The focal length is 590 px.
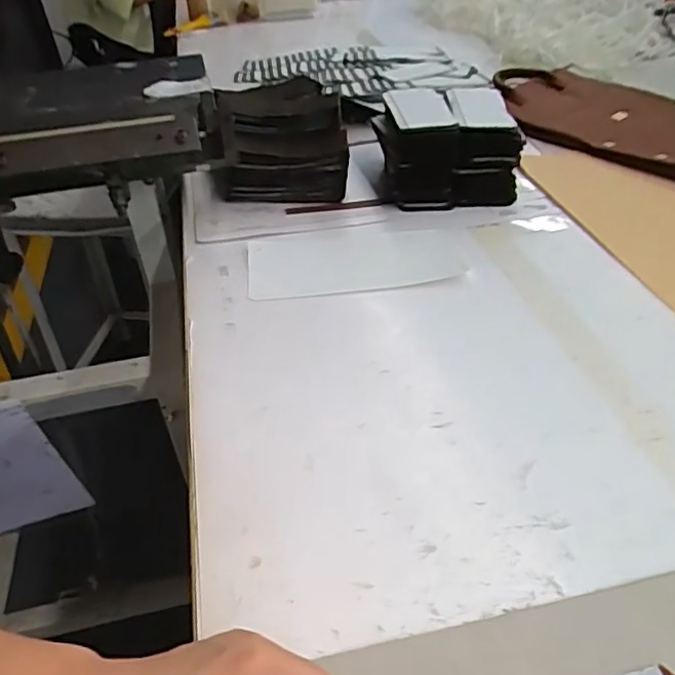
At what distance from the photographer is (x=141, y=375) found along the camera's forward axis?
68.4cm

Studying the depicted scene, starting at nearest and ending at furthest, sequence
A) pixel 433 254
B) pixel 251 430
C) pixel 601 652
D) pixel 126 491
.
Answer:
pixel 601 652
pixel 251 430
pixel 433 254
pixel 126 491

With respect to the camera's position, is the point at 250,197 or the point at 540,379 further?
the point at 250,197

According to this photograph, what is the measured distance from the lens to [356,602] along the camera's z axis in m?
0.356

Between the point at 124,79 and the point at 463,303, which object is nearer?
the point at 463,303

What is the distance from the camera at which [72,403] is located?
680 mm

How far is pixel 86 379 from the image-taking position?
0.675m

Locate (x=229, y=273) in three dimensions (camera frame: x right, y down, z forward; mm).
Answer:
(-114, -68, 623)

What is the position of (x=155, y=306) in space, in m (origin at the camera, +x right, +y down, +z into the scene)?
(-0.248, -0.043, 0.804)

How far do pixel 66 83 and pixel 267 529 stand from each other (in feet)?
2.233

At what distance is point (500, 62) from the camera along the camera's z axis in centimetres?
111.2

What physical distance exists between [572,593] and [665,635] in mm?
50

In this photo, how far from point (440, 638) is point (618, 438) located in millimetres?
211

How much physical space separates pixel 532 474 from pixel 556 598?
0.297ft

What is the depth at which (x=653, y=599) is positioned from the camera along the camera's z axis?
349 mm

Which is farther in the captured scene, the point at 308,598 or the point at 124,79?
the point at 124,79

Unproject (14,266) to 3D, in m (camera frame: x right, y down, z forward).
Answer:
(-0.418, -0.092, 0.763)

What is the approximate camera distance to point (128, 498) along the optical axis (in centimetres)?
112.7

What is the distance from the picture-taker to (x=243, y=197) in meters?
0.735

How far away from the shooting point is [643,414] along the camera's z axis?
464 millimetres

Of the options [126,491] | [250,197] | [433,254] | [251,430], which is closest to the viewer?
[251,430]

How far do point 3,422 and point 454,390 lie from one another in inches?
19.97

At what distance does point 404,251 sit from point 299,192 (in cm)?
17.2
